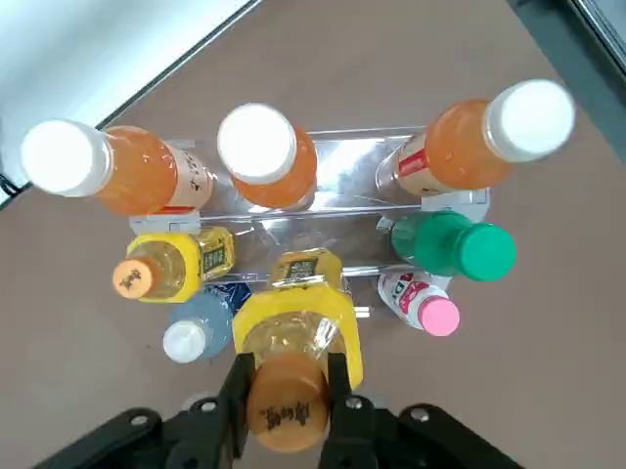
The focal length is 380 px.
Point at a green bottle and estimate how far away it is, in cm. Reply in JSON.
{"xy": [444, 243], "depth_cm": 32.8}
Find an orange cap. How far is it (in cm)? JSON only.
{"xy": [288, 400], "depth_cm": 12.8}
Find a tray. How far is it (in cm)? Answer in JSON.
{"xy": [364, 207], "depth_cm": 38.5}
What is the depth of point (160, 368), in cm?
59.0
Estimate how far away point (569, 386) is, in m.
0.591
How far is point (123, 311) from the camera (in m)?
0.586
